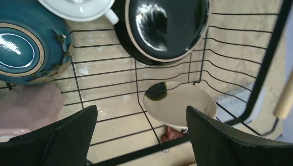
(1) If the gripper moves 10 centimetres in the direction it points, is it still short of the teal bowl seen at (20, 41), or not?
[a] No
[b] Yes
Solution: a
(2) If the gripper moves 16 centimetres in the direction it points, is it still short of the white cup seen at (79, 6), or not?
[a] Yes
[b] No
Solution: b
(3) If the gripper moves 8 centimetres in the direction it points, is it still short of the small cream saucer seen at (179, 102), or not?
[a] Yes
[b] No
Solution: a
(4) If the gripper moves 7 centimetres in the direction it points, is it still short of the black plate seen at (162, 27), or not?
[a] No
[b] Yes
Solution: b
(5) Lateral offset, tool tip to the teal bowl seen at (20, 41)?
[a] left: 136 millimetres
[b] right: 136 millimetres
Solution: a
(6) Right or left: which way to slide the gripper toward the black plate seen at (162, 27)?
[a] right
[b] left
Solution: a
